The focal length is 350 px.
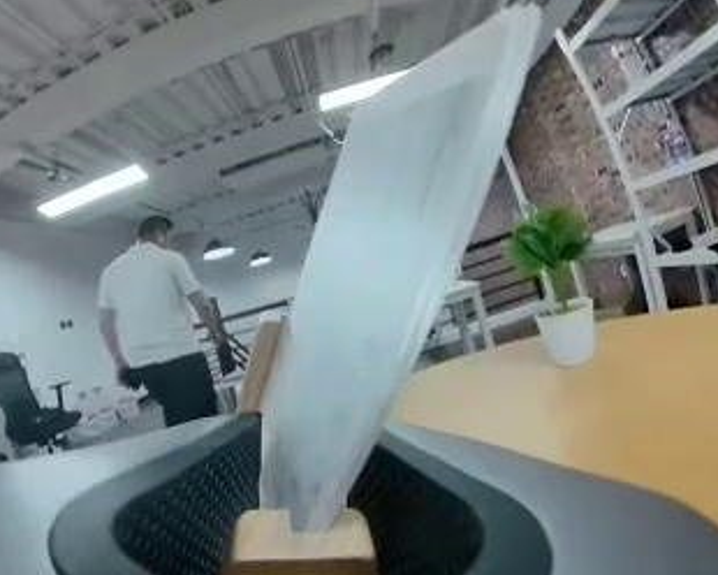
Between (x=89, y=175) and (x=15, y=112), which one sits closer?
(x=15, y=112)

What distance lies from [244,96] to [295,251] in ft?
7.64

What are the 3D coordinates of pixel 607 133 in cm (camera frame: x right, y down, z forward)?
(143.1, -82.0, 168.1)

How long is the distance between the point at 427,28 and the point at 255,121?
2091 mm

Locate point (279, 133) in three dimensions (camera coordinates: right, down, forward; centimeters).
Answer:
(-91.7, -181.0, 377.7)

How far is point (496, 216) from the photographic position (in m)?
4.79

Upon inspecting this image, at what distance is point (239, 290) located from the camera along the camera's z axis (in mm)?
4924

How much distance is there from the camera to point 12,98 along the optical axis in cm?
168.3

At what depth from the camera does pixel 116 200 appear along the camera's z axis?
3.73m

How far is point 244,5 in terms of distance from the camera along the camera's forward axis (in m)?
1.78

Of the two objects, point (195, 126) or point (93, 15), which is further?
point (195, 126)

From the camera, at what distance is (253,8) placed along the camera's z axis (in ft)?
5.86

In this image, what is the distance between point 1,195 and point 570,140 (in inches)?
239.36

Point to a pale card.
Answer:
[397,272]

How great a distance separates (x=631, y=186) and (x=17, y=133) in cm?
422.7

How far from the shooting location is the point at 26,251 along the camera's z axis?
3.11 metres

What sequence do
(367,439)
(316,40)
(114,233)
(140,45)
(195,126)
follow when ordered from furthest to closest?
(114,233)
(195,126)
(316,40)
(140,45)
(367,439)

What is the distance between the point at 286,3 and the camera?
1.79 metres
